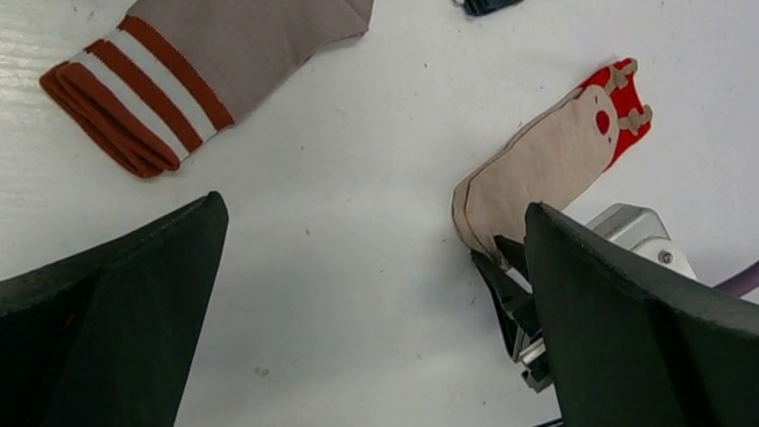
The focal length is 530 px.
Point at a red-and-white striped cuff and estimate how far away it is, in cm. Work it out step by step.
Pixel: (129, 87)
Edge pixels: (88, 46), (191, 152)
Size in pixels = sqrt((191 - 88)^2 + (152 - 46)^2) = 148 px
Real size: about 7.0 cm
Distance = focal length * real size / size in pixels = 530 * 7.0 / 148 = 25.1 cm
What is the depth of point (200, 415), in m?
0.283
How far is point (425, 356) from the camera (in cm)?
36.9
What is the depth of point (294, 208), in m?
0.316
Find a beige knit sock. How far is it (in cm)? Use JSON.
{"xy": [571, 144], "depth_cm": 44.6}
